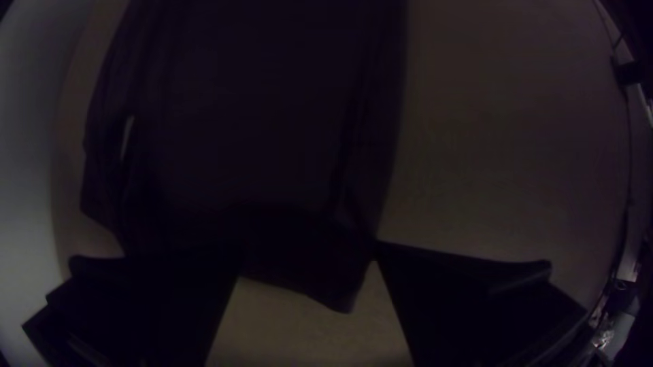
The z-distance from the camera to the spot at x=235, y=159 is 114 mm.
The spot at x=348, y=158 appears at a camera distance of 111 mm.
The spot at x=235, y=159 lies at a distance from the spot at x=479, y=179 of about 131 mm.
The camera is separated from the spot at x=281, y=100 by 112 mm.
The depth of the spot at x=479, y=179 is 103 mm.
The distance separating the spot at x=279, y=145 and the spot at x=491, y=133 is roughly 116 mm.
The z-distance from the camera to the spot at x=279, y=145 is 111 mm.
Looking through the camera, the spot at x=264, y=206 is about 114 mm away.
